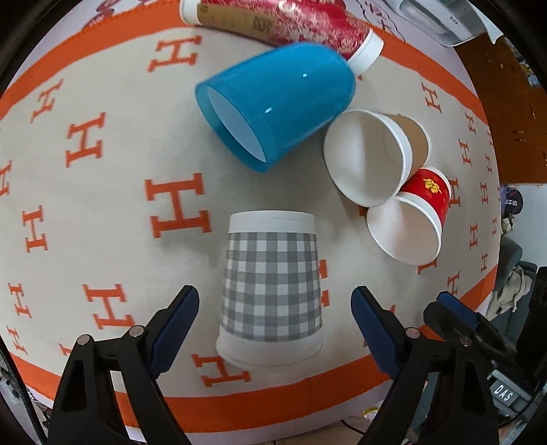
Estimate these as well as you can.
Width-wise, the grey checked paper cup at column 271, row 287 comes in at 6 cm.
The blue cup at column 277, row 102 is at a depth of 10 cm.
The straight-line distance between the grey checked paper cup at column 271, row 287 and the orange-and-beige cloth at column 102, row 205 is 15 cm.
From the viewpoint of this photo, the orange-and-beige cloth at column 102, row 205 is 13 cm away.
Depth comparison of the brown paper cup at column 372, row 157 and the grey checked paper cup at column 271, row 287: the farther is the brown paper cup.
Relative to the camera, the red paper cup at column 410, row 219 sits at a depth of 14 cm.
